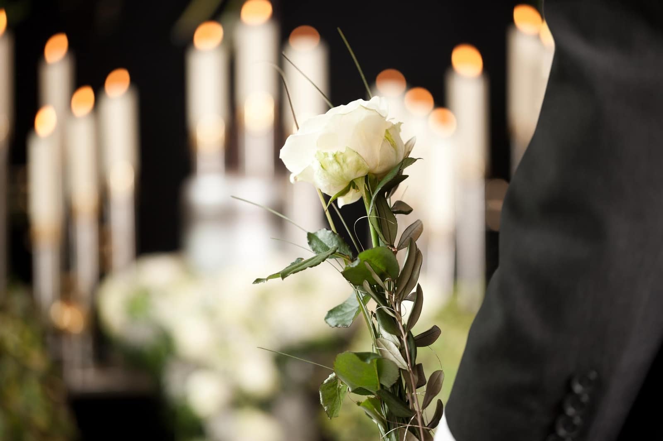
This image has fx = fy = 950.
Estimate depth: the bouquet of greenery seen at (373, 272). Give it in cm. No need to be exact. The bouquet of greenery seen at (373, 272) sits about 60 cm away.
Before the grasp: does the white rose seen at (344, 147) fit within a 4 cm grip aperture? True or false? False
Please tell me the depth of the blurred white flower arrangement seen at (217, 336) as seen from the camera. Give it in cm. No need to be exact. Roughly 166 cm from the viewpoint.
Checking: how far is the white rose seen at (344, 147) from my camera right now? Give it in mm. Estimated at 613 mm.
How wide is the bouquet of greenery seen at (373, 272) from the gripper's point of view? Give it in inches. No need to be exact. Maybe 4 in.
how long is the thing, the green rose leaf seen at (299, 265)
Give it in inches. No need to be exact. About 2 in.
